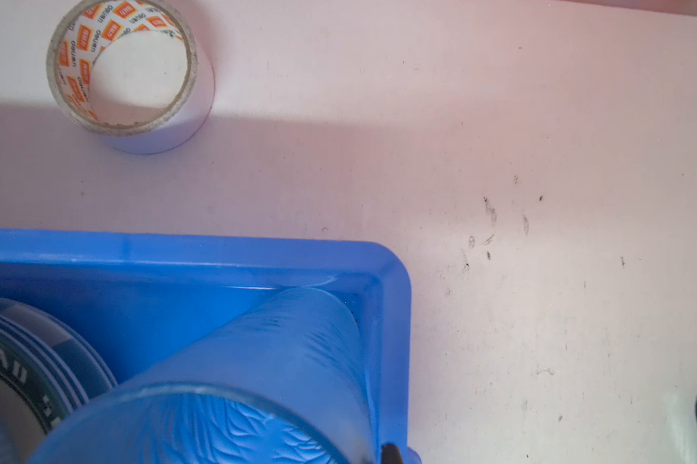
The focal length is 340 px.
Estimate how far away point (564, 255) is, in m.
0.24
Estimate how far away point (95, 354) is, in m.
0.20
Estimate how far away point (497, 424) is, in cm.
22.5
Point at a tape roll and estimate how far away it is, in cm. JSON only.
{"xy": [119, 13], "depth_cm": 21.8}
